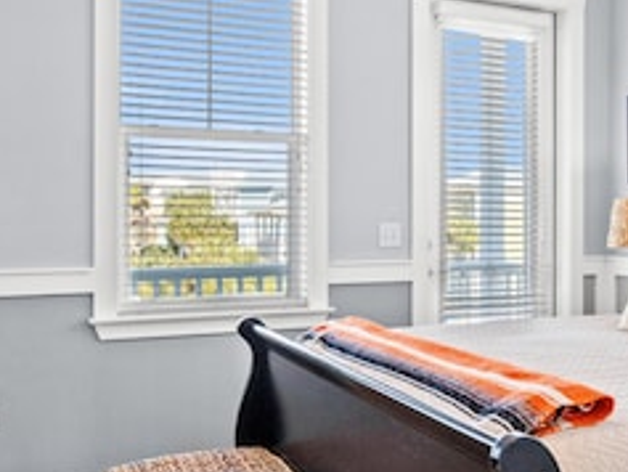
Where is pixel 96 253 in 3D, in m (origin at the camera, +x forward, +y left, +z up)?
(3.47, 0.87, -0.06)

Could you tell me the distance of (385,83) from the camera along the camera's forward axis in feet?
12.8

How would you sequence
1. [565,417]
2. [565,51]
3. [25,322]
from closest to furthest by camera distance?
[565,417]
[25,322]
[565,51]

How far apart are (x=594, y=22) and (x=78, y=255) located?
2.91 metres

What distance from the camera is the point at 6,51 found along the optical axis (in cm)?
334

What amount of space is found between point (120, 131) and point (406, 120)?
4.36 feet

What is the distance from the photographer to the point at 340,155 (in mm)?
3825

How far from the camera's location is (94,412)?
3.49 m

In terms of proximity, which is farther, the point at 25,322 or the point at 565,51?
the point at 565,51

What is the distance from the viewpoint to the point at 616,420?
1599mm

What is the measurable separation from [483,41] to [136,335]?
89.2 inches

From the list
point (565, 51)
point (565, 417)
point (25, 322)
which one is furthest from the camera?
point (565, 51)

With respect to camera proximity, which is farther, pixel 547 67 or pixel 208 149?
pixel 547 67

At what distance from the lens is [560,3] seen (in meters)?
4.23

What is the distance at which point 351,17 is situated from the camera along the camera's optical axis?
12.6ft

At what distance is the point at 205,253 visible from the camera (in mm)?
3694

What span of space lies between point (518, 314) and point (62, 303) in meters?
2.28

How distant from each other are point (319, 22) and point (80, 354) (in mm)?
1771

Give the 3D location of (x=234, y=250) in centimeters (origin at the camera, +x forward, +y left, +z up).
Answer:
(373, 34, -6)

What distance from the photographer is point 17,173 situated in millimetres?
3367

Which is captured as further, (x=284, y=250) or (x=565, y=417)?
(x=284, y=250)

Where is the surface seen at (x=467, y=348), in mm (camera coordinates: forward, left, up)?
(2532, -483, -346)

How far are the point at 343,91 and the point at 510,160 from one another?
1.06m
